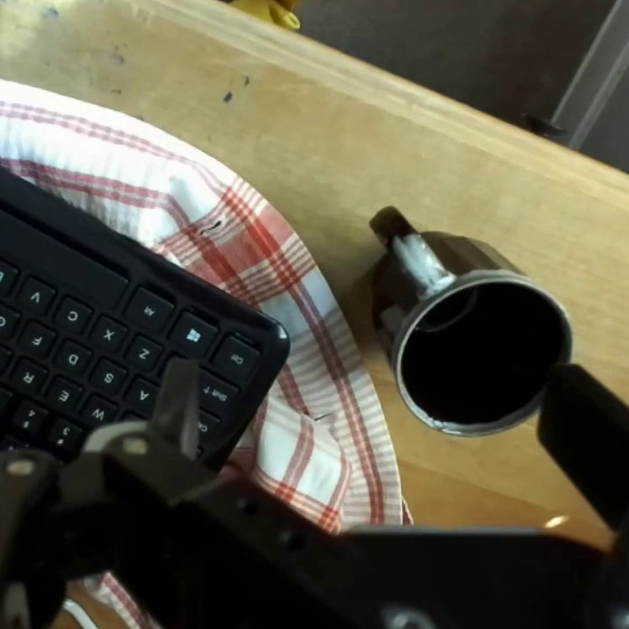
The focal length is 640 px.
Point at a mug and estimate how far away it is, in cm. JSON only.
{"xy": [472, 326], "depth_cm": 31.8}
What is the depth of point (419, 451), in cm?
38.7
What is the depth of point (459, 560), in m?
0.089
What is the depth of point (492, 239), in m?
0.334
